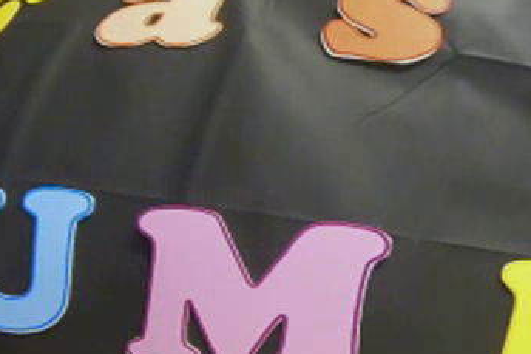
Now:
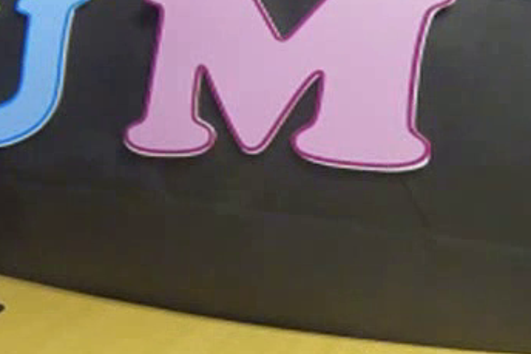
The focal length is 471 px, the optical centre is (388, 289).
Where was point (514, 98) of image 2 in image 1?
[435, 331]
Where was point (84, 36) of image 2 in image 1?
[86, 250]
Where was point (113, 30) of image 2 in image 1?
[111, 249]
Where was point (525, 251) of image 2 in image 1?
out of view
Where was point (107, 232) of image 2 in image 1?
out of view
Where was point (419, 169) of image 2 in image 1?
out of view
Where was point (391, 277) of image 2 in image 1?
out of view
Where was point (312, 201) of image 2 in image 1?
out of view
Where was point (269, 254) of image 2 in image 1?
out of view
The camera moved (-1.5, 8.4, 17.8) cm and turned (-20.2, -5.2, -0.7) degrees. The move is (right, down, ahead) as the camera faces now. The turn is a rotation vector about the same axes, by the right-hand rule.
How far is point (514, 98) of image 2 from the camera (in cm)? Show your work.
Match in image 1: (435, 331)
Lens distortion: too large to triangulate
Depth ≈ 49.4 cm
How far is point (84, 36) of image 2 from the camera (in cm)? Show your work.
Match in image 1: (86, 250)
Lens distortion: too large to triangulate
Depth ≈ 43.4 cm
